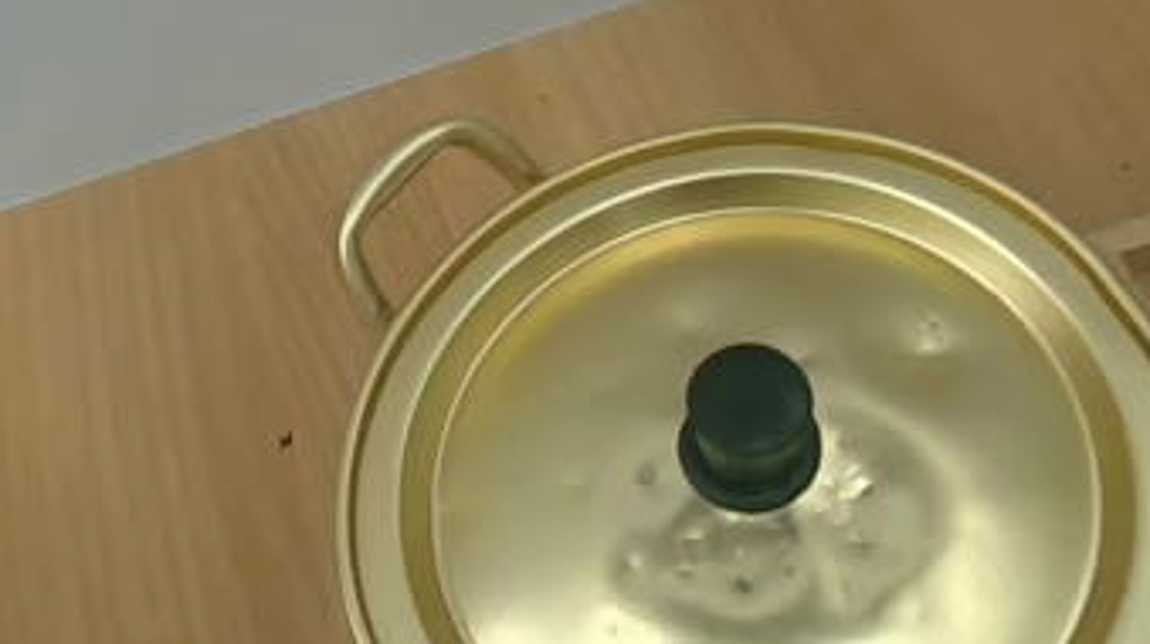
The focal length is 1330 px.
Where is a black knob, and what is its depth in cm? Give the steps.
Location: (748, 425)
Endpoints: (680, 428), (819, 428)
Apparent size = 819 − 680 = 139 px
Real size ≈ 2.6 cm
Distance from the camera = focal length × real size / apparent size = 1330 × 2.6 / 139 = 24.9 cm
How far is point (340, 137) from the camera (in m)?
0.419
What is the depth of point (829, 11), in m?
0.416
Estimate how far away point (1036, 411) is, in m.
0.263
